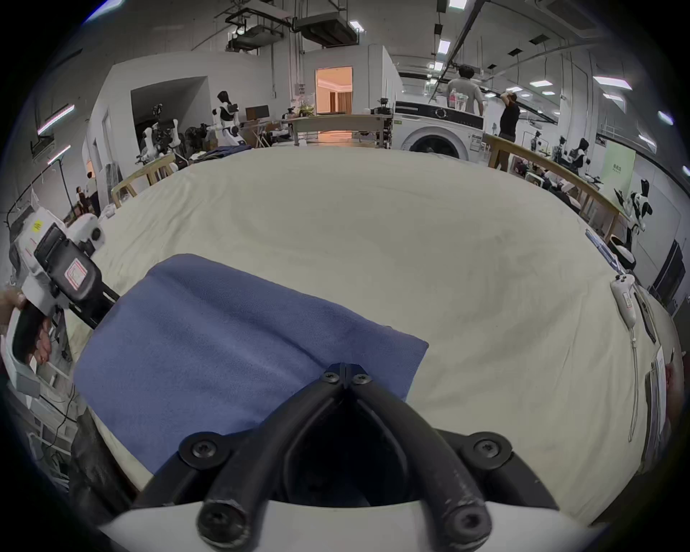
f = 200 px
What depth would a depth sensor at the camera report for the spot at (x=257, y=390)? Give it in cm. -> Around 10.3 cm.
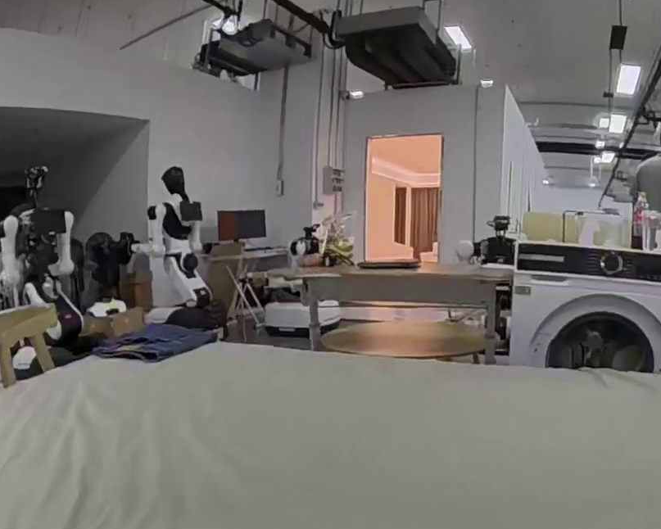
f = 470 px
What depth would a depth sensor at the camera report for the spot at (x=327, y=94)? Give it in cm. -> Around 666.7 cm.
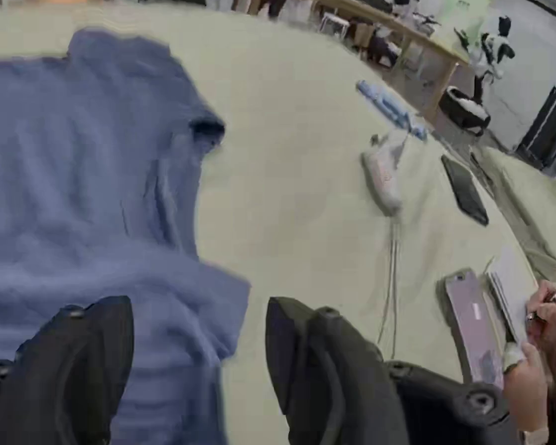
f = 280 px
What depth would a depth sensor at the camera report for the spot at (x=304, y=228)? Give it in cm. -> Around 27.1 cm.
